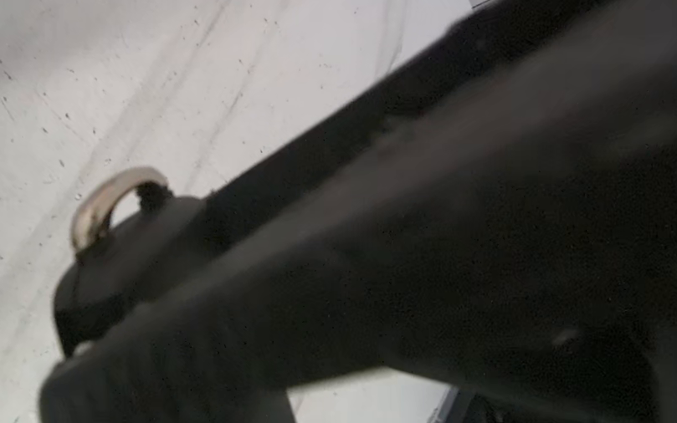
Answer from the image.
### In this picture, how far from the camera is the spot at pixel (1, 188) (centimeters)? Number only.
17.3

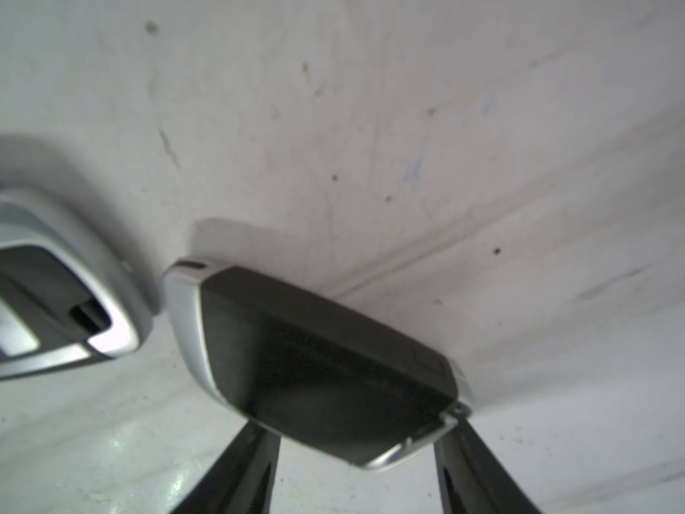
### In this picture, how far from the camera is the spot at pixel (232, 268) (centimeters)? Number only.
6.8

